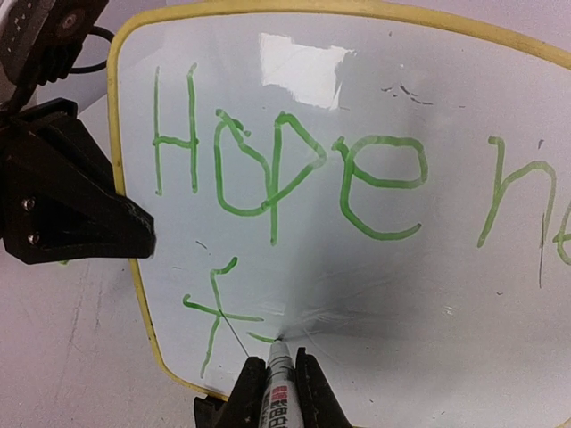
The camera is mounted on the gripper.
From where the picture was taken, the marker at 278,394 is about 0.068 m away.
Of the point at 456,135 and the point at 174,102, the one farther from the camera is the point at 174,102.
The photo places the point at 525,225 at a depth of 0.092 m.
